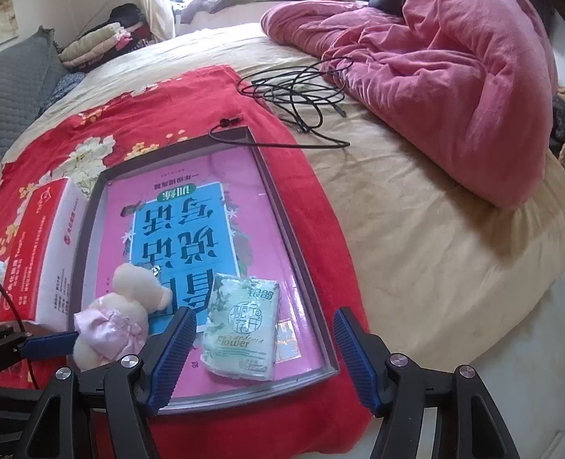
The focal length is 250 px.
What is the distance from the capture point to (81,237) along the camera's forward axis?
0.217 metres

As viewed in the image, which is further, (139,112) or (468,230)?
(139,112)

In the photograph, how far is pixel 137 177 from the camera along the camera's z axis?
0.988ft

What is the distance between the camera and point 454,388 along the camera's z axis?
0.186ft

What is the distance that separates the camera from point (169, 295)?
0.651ft

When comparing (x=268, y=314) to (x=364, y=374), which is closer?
(x=364, y=374)

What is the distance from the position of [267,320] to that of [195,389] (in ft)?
0.276

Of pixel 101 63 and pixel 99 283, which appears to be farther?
pixel 101 63

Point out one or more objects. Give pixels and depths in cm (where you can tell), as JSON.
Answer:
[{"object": "bed", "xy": [413, 252], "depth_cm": 23.5}, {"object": "tissue pack", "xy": [242, 325], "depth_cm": 16.4}, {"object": "rumpled pink duvet", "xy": [453, 75]}]

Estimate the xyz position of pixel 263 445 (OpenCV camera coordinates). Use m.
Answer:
(-0.012, 0.170, 0.141)

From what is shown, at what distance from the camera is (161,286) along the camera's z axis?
0.195 m

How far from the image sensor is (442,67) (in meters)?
0.237

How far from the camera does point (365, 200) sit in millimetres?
276

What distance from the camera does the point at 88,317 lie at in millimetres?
135

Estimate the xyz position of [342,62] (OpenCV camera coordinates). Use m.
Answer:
(0.138, -0.371, 0.450)

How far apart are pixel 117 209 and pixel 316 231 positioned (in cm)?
25.0

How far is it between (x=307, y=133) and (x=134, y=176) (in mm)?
263

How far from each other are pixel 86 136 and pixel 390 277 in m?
0.649
